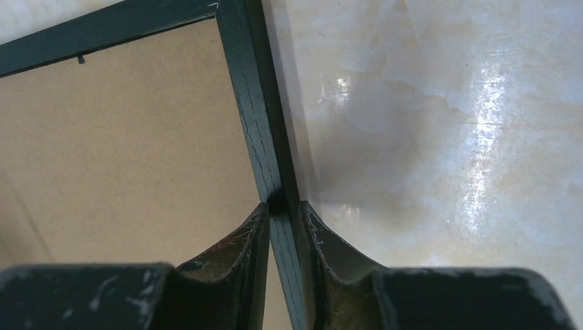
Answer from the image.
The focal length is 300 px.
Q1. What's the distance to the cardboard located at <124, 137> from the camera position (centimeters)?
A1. I'd say 18.8 cm.

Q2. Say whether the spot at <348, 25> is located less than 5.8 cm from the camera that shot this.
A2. No.

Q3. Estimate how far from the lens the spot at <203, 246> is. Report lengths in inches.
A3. I'd say 7.9 in.

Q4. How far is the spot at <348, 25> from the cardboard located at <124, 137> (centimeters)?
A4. Looks like 15.2 cm.

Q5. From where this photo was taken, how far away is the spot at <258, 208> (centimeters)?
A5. 13.1 cm or so.

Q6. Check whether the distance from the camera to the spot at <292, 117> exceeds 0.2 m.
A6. No.

